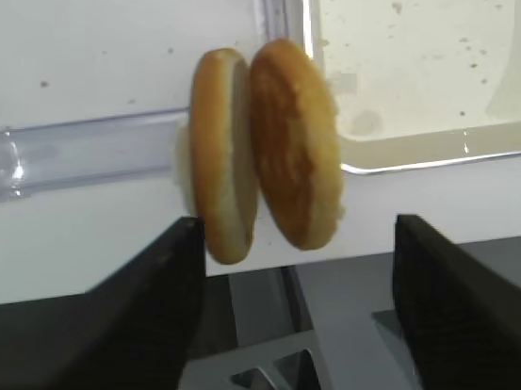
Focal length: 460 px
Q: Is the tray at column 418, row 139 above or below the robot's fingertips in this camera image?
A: above
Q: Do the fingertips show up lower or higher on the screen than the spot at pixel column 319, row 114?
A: lower
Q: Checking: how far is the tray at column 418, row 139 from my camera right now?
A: 24.9 cm
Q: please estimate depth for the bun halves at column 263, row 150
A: 20.8 cm
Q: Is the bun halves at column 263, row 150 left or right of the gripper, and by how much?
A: 1.5 cm left
